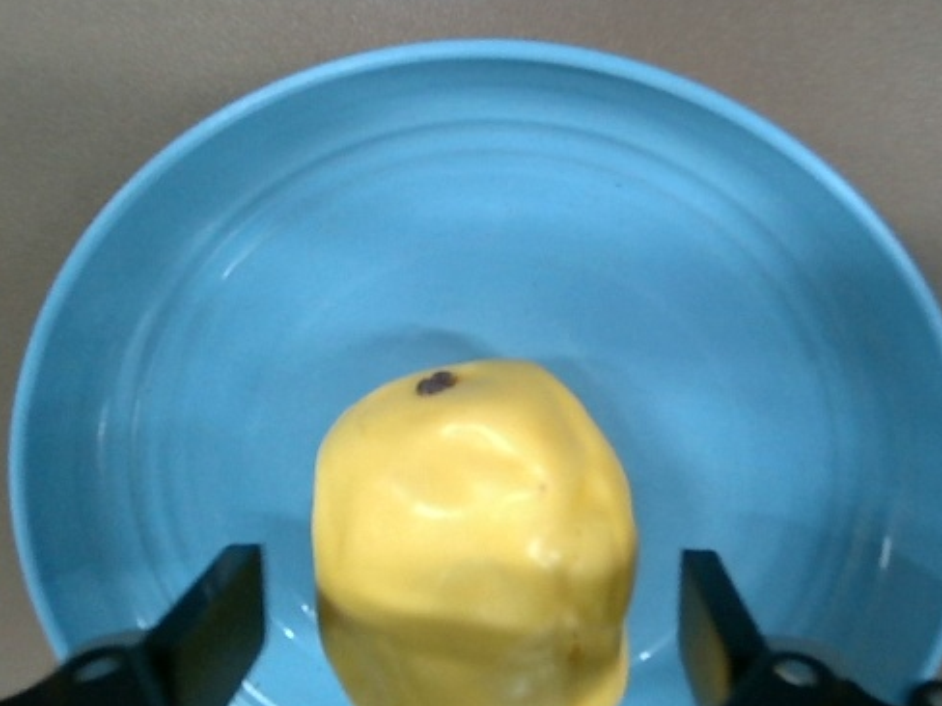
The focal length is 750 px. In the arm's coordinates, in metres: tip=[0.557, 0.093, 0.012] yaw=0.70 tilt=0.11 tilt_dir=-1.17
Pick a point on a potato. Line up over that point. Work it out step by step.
Potato: at (475, 558)
Where the gripper would land: (478, 569)
Gap right in the picture: about 0.003 m
Gap up in the picture: about 0.024 m
Picture right, in the arm's axes = (cos(yaw), sin(yaw)) = (cos(0.70), sin(0.70)) = (0.765, 0.644)
Picture up, in the arm's axes = (-sin(yaw), cos(yaw)) = (-0.644, 0.765)
Move = gap right * picture right + gap up * picture up = 0.003 * (0.765, 0.644) + 0.024 * (-0.644, 0.765) = (-0.013, 0.020) m
Goal = tip + move = (0.557, 0.093) + (-0.013, 0.020) = (0.544, 0.113) m
Distance to move = sqrt((-0.013)^2 + 0.020^2) = 0.024 m
Lined up to begin with (within 0.02 m)? 0.024 >= 0.02, so no
